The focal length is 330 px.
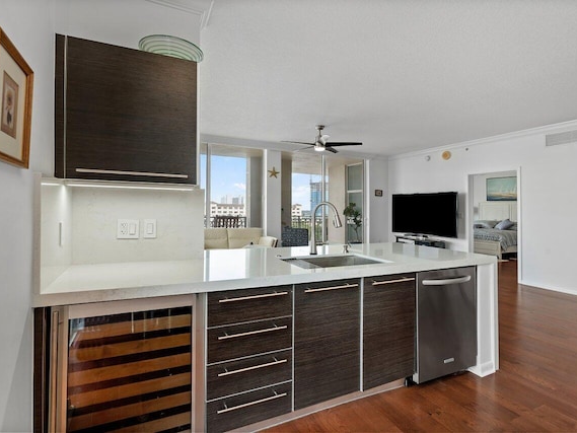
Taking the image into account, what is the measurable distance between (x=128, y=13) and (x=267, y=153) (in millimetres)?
4762

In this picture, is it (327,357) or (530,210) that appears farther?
(530,210)

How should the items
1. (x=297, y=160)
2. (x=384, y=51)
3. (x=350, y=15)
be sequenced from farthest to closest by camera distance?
(x=297, y=160) → (x=384, y=51) → (x=350, y=15)

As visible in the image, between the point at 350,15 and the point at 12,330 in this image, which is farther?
the point at 350,15

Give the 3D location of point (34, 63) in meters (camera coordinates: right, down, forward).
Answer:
(-0.97, -0.59, 1.31)

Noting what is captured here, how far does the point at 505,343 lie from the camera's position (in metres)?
2.92

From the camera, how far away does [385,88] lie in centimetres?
359

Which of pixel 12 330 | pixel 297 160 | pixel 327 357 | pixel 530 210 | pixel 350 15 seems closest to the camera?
pixel 12 330

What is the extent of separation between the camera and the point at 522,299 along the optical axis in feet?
14.3

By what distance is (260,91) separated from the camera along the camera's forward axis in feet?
12.5

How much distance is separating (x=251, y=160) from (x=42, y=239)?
18.9 ft

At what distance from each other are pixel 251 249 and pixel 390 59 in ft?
6.69

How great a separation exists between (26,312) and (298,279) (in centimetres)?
111

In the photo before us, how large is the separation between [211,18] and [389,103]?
2.50 m

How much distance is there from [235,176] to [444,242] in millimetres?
4483

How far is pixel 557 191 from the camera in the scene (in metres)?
4.81

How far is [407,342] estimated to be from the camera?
2069mm

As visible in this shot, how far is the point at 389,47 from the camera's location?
267 centimetres

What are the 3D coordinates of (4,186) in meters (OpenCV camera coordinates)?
(-0.86, -0.09, 1.04)

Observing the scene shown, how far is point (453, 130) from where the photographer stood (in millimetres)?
5344

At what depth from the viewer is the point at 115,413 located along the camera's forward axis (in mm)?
1439

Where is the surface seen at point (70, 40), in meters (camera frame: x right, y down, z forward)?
(-1.00, -0.81, 1.57)

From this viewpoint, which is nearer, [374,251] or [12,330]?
[12,330]
